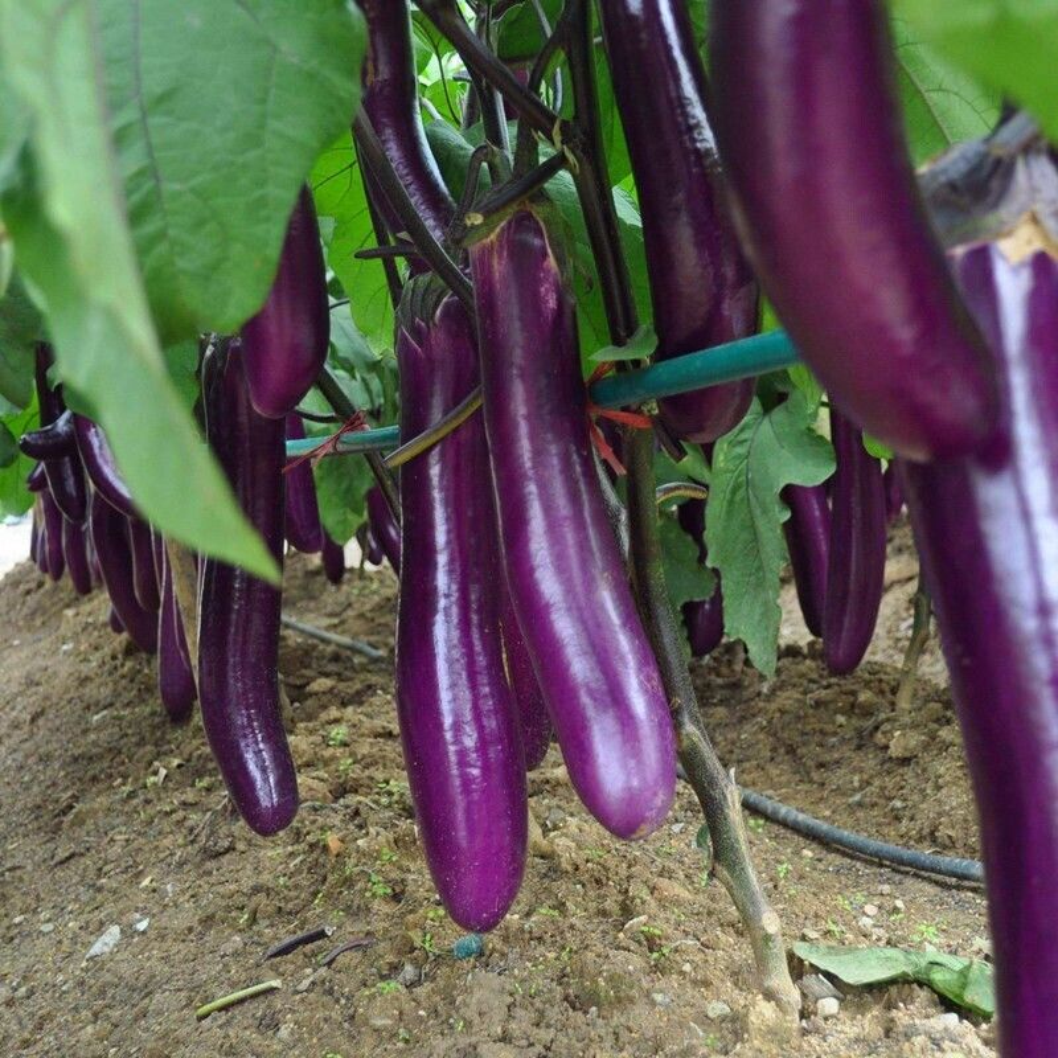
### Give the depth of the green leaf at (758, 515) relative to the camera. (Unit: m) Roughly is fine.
1.02 meters.

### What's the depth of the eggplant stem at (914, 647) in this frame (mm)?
1311 millimeters.

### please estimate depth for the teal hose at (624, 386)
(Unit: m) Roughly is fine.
0.68 meters.

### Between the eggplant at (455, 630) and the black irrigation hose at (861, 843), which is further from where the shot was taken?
The black irrigation hose.

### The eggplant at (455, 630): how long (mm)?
253 millimeters.

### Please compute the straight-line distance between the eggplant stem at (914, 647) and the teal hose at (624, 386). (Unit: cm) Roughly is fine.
70 centimeters.

